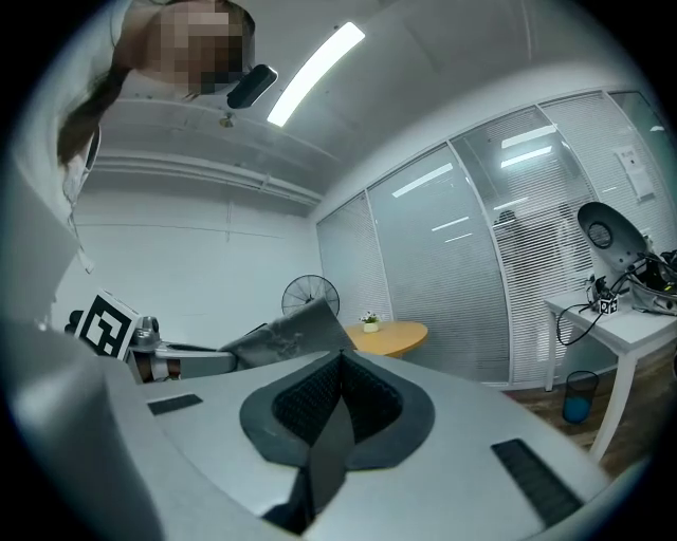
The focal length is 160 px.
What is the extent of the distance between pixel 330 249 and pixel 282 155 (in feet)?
5.647

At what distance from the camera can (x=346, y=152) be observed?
2.186 meters

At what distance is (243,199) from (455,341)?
324.3 cm

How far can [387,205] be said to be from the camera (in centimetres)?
171.4

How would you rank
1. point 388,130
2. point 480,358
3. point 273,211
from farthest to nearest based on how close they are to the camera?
point 273,211
point 388,130
point 480,358

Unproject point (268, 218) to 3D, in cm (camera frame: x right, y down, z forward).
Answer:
(-117.6, -86.1, 234.2)

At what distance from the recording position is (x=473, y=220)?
3.629ft

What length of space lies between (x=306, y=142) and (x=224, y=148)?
4.760 ft

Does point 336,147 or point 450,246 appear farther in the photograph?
point 336,147

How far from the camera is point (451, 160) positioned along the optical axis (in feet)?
3.886

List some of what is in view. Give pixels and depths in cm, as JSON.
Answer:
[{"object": "bag", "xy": [288, 330], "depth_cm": 21.0}]

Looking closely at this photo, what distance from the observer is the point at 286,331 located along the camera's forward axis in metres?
0.208

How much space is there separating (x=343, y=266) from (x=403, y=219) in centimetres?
102.3

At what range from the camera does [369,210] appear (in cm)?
189.7

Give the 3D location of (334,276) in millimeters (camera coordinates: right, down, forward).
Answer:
(-104, 65, 2350)

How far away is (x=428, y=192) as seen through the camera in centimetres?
137.5

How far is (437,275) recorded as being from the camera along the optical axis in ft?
4.416

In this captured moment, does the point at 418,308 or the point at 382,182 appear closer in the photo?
the point at 418,308
